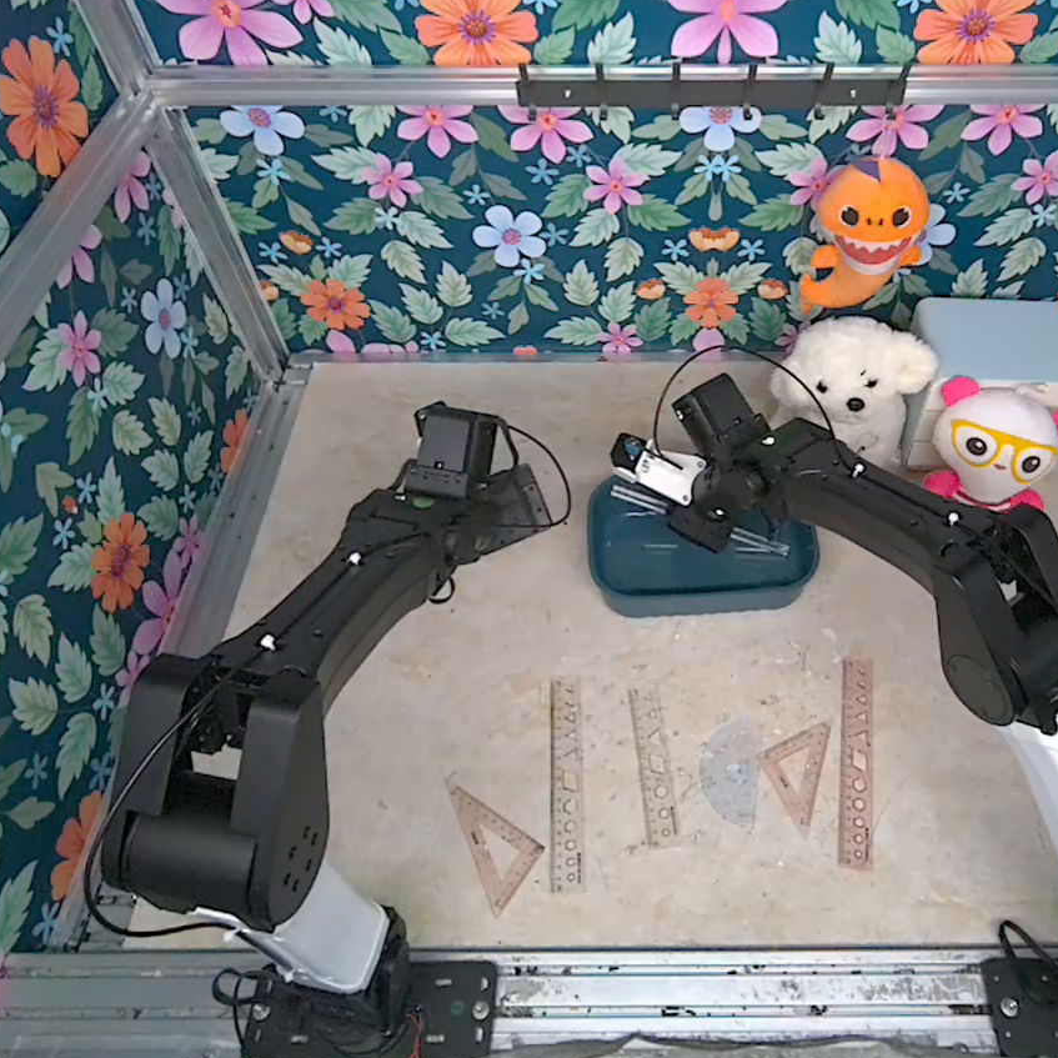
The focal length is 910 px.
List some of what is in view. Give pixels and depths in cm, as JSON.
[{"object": "orange plush monster", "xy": [875, 212], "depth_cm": 98.6}]
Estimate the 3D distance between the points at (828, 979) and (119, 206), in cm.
100.6
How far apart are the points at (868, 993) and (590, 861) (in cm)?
26.0
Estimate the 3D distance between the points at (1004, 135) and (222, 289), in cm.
95.3
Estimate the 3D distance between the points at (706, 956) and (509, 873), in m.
0.188
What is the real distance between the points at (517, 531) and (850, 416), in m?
0.378
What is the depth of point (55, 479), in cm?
85.5
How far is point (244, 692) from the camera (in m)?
0.481
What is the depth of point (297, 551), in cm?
104.3
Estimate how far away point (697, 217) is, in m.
1.110
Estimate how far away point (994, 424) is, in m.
0.955
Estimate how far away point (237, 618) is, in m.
0.989
